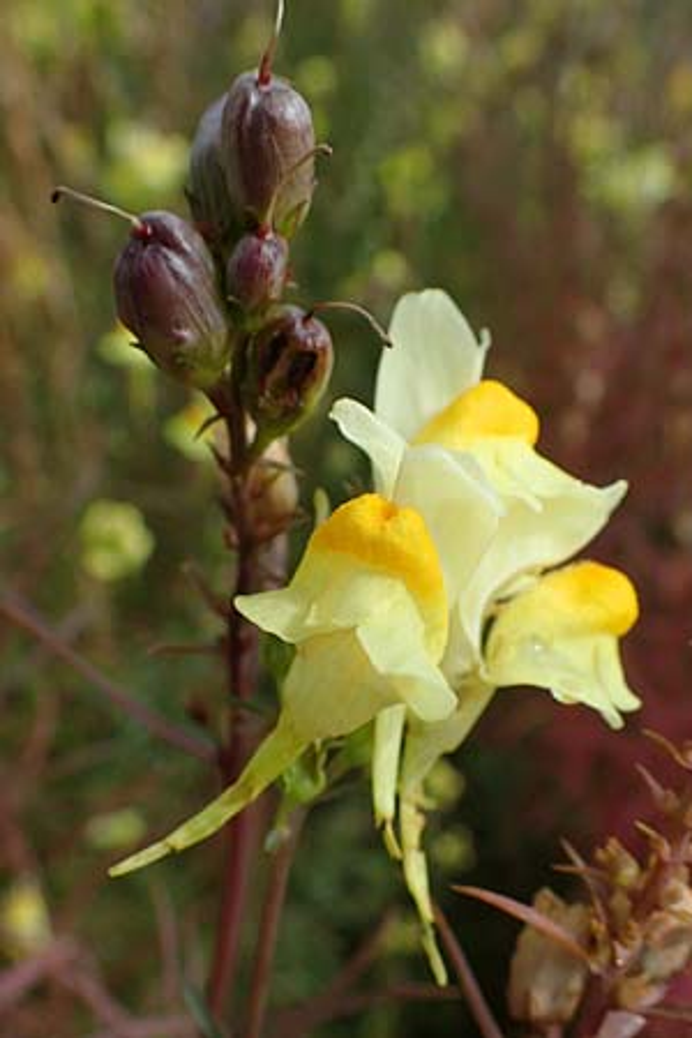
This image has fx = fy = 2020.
From one end to the other, the toadflax flower near (485,554) is roughly 30 millimeters.
The scene depth at the plant stem near (236,690) is 99 millimeters.
The estimated depth of the seed capsule near (174,298) from the camera is 89 millimeters.
